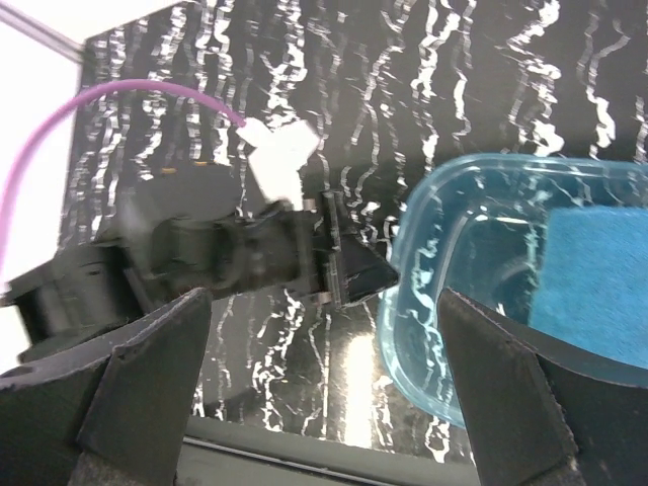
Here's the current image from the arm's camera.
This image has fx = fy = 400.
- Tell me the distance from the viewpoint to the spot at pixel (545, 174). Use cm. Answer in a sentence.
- From the lens, the spot at pixel (545, 174) is about 42cm away.
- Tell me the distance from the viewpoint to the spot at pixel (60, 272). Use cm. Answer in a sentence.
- From the lens, the spot at pixel (60, 272) is about 26cm away.
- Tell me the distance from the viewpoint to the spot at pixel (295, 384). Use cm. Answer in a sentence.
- From the lens, the spot at pixel (295, 384) is about 51cm away.
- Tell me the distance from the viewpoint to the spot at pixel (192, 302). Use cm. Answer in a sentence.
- From the lens, the spot at pixel (192, 302) is about 13cm away.
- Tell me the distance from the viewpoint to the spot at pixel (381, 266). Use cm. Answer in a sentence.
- From the lens, the spot at pixel (381, 266) is about 37cm away.
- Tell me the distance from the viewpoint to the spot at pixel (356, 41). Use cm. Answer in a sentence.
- From the lens, the spot at pixel (356, 41) is about 54cm away.
